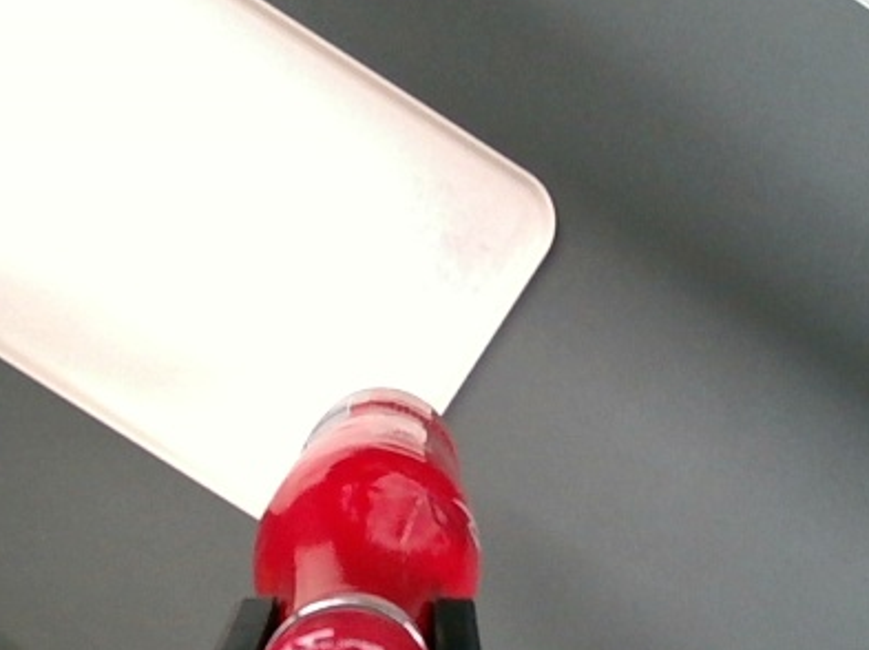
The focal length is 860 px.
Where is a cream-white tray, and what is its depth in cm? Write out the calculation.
Location: (124, 175)
Edge pixels: (73, 400), (308, 31)
Size in pixels = sqrt((308 - 73)**2 + (400 - 31)**2) = 437 px
True size ~ 26.9 cm
Depth = focal length * true size / size in pixels = 860 * 26.9 / 437 = 52.9 cm
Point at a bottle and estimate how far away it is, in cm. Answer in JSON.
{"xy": [365, 540], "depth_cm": 15.5}
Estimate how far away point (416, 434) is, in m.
0.203
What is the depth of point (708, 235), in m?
0.528
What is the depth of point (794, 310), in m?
0.532
